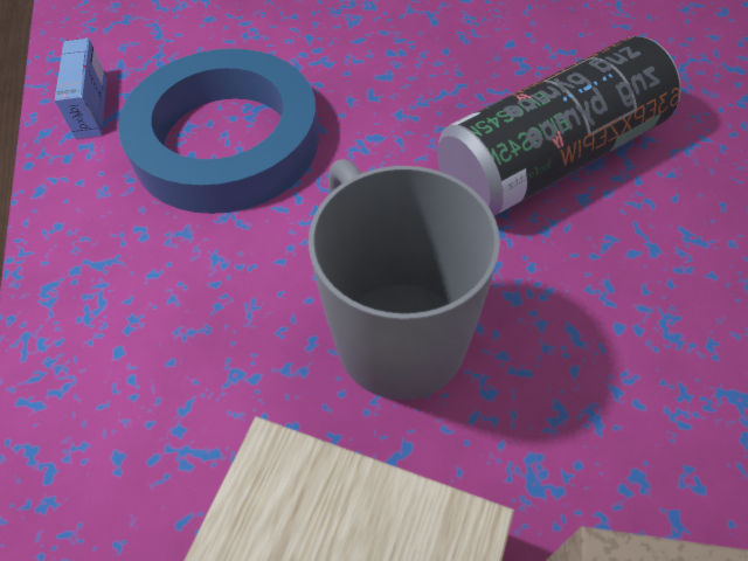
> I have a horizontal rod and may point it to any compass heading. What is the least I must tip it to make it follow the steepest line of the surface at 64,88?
0°
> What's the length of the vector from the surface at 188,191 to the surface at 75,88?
102 mm
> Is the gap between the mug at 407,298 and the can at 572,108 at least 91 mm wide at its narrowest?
no
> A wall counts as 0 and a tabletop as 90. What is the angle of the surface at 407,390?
4°
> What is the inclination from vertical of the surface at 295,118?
90°
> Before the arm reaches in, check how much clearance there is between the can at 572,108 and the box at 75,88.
207 mm
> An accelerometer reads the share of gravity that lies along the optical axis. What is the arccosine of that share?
33°
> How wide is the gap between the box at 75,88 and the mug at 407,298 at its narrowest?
171 mm
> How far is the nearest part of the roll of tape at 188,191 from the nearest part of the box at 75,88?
21 mm
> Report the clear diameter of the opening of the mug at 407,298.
69 mm
